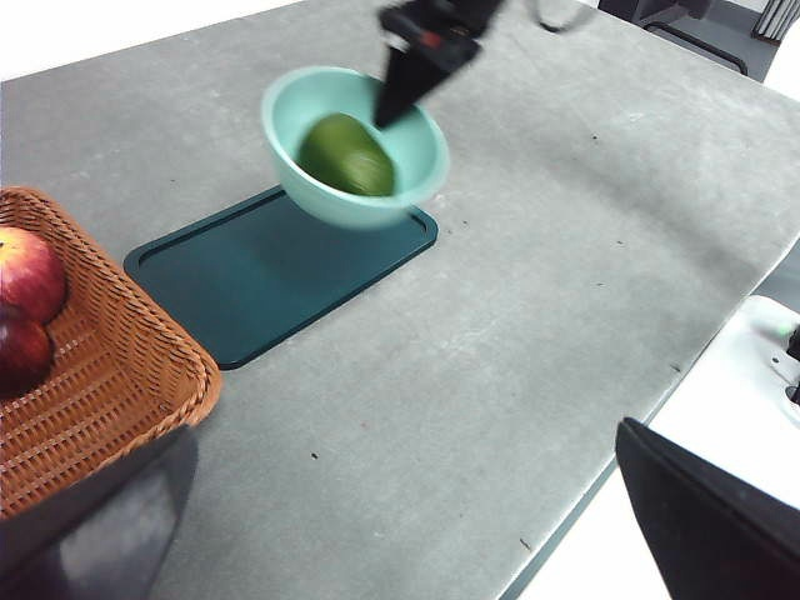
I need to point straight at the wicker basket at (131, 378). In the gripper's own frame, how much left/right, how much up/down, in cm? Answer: The gripper should go 20.9 cm left and 13.3 cm down.
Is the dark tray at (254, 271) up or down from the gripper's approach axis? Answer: In the tool frame, pointing straight at the dark tray at (254, 271) requires the gripper to move down.
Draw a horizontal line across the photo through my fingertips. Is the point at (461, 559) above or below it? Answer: In the photo, the point at (461, 559) is below the fingertips.
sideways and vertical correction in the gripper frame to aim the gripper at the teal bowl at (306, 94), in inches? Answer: To center the teal bowl at (306, 94) on the tool axis, the gripper moves 3.4 in left and 2.6 in up.
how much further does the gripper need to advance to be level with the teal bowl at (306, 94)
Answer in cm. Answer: About 39.9 cm along the axis.
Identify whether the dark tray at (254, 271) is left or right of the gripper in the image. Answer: I'm going with left.
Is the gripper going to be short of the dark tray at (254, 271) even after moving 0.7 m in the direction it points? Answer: No
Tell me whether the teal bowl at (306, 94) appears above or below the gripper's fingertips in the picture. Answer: In the picture, the teal bowl at (306, 94) is above the gripper's fingertips.
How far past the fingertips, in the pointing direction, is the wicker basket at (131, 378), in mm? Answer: Something like 274 mm.
